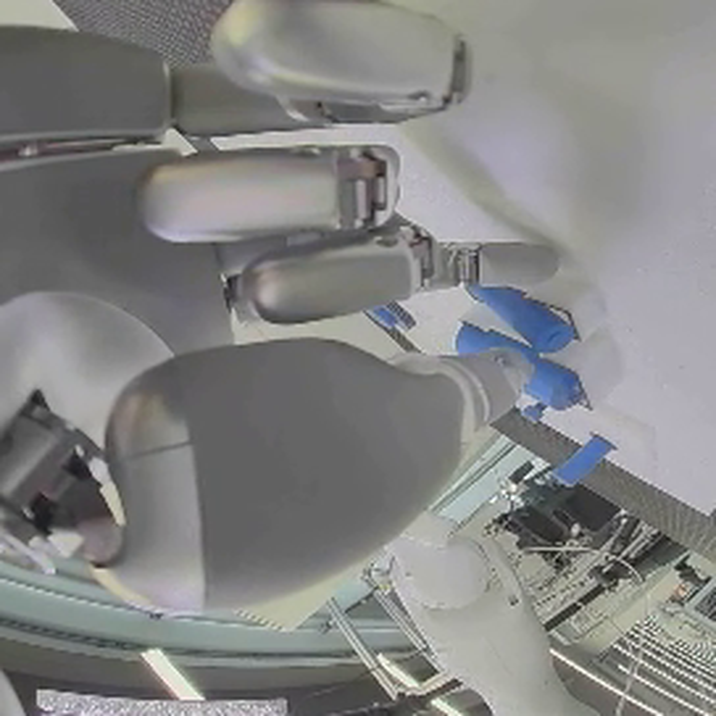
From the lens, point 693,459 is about 7 in away.
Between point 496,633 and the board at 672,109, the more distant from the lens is point 496,633.
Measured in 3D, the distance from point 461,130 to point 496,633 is 18 in.
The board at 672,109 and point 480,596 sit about 17 in from each other.
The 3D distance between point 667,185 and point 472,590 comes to 15 in.
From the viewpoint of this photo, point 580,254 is 4 in away.
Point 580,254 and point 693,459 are 6 in apart.
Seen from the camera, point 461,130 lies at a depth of 4 in.
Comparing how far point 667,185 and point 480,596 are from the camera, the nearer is point 667,185.
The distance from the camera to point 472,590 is 13 in.
